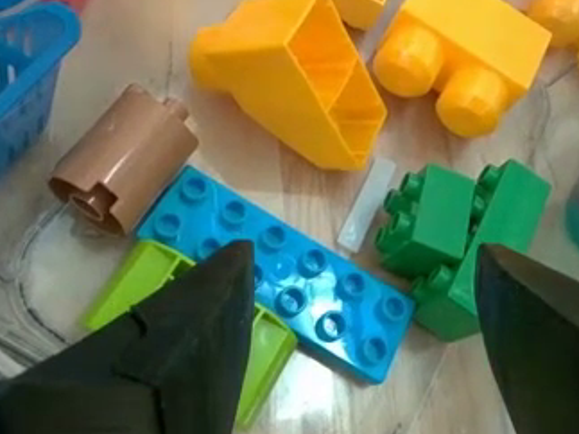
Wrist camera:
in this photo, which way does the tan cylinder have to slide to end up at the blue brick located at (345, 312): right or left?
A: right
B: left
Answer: A
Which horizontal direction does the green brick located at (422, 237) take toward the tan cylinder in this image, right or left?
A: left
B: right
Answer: A
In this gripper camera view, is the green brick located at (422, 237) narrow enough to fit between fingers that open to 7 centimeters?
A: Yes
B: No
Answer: A
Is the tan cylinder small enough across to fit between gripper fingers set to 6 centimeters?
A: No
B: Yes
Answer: B
